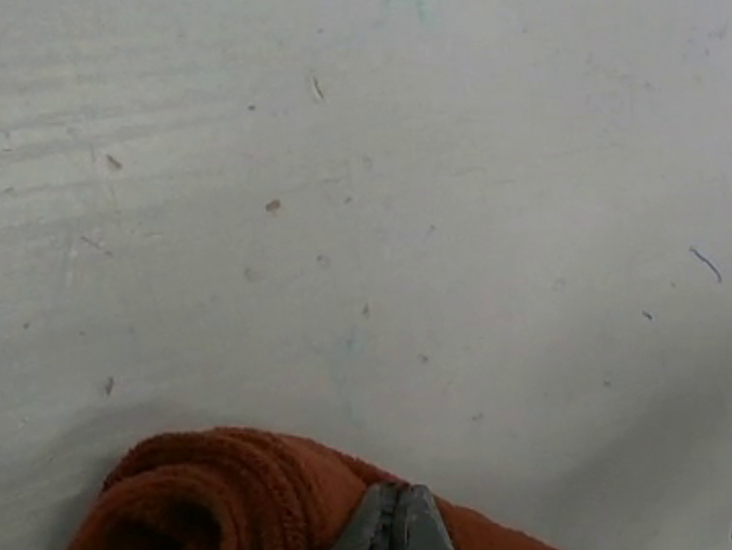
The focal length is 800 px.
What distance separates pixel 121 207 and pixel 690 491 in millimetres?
210

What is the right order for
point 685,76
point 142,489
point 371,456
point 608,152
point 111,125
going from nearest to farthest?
1. point 142,489
2. point 111,125
3. point 371,456
4. point 608,152
5. point 685,76

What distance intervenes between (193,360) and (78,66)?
5.6 centimetres

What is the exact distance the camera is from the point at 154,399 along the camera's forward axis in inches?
5.91

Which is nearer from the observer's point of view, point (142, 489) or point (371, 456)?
point (142, 489)

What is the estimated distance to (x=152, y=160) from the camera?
156 millimetres

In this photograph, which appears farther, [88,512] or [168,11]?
[168,11]

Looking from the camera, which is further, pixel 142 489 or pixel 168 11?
pixel 168 11

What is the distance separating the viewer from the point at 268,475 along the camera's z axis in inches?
4.97

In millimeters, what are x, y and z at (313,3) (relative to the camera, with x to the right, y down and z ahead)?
(-11, -59, 183)

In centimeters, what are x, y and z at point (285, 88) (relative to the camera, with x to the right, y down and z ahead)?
(-1.7, -3.9, 17.6)

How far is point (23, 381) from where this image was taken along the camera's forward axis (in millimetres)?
137

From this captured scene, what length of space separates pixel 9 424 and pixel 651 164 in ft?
0.686

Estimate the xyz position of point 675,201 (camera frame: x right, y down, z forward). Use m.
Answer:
(0.107, -0.026, 0.271)

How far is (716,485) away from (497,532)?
0.156m

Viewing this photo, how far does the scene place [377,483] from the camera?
14.2 centimetres

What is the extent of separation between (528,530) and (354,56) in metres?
0.129

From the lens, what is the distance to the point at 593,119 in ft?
0.804

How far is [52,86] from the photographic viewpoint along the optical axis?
0.146 metres

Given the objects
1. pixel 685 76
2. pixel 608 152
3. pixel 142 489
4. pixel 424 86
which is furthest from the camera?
pixel 685 76

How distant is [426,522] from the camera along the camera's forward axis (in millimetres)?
117

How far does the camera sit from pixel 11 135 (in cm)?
14.1

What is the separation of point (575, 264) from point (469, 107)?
5.7cm
